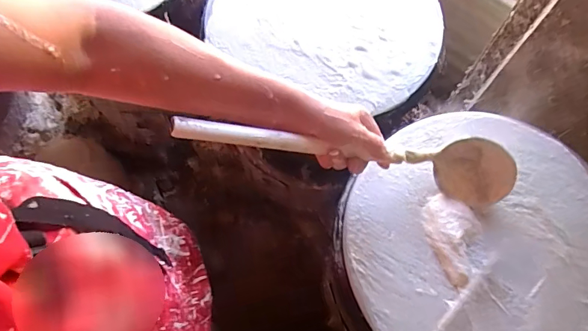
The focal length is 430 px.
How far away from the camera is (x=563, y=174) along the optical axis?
1.943ft

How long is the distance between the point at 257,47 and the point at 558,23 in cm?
55.3

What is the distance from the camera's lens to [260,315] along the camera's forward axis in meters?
1.295

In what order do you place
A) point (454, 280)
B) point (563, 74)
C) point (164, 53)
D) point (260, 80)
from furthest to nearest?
1. point (563, 74)
2. point (454, 280)
3. point (260, 80)
4. point (164, 53)

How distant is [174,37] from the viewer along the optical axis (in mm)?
377

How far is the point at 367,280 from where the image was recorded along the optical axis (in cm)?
53.8

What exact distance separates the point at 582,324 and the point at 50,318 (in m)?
0.581

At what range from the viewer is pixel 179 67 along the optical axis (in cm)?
38.0

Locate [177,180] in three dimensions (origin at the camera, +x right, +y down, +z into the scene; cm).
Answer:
(-39.1, 4.9, 144.4)

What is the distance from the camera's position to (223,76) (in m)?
0.399

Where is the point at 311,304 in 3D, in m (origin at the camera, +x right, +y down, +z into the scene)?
(0.054, 0.424, 1.315)

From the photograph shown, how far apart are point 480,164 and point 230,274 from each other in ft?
3.222

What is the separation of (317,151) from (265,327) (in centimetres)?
94.1

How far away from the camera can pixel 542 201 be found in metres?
0.575

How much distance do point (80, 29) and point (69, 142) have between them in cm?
86.1

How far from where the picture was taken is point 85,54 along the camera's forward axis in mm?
337

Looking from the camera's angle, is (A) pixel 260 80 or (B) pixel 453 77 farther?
(B) pixel 453 77

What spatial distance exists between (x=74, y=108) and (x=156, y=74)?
0.978 m

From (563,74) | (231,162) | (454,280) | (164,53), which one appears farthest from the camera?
(231,162)

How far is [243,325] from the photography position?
125.9 cm

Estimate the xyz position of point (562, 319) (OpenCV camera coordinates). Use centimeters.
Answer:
(32.3, 18.5, 51.9)

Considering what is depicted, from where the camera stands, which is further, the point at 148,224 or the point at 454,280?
the point at 148,224
